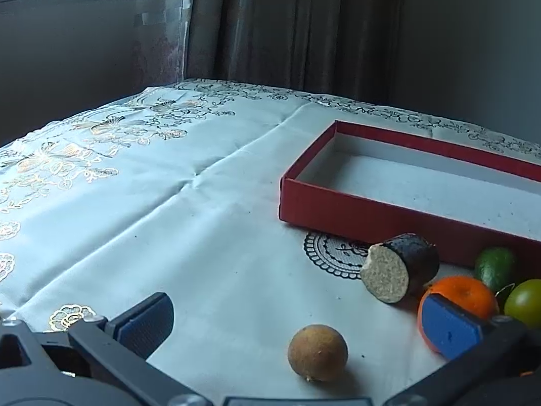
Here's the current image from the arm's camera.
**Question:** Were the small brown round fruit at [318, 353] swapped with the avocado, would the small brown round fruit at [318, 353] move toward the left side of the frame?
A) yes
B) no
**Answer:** B)

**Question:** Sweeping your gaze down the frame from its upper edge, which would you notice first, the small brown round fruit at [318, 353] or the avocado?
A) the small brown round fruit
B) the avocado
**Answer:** B)

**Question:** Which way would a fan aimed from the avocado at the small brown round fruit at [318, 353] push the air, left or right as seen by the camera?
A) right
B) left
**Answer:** B)

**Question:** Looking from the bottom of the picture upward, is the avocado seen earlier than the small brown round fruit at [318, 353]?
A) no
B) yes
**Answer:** A)

